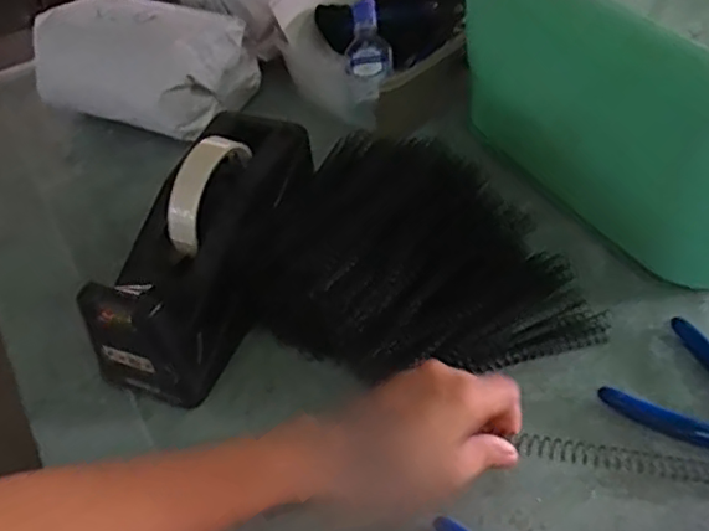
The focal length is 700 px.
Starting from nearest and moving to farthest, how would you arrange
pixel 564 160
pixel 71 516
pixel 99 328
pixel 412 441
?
pixel 71 516 < pixel 412 441 < pixel 99 328 < pixel 564 160

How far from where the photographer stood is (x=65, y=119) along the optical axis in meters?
0.710

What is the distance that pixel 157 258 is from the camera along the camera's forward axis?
1.552 feet

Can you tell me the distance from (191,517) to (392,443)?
3.93 inches

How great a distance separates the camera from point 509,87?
1.793 ft

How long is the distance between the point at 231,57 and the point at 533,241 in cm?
32.3

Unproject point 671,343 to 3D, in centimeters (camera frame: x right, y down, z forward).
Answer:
(21.3, 5.2, 46.7)

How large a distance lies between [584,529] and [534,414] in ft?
0.249

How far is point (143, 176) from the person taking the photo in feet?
2.129

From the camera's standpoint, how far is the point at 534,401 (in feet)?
1.463

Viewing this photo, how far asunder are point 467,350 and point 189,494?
0.210m

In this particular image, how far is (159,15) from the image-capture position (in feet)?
2.138

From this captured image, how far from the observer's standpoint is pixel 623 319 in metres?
0.480

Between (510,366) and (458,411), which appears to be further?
(510,366)

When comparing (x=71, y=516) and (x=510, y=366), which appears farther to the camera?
(x=510, y=366)

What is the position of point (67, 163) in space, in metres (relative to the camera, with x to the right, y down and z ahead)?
(-0.275, -0.098, 0.676)

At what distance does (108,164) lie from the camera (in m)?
0.669

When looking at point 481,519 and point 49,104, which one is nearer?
point 481,519

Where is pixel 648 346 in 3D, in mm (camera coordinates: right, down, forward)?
(197, 55, 466)

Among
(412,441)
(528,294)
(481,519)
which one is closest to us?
(412,441)

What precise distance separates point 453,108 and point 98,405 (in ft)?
1.306

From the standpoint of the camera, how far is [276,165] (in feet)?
1.643

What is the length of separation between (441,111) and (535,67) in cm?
15.1
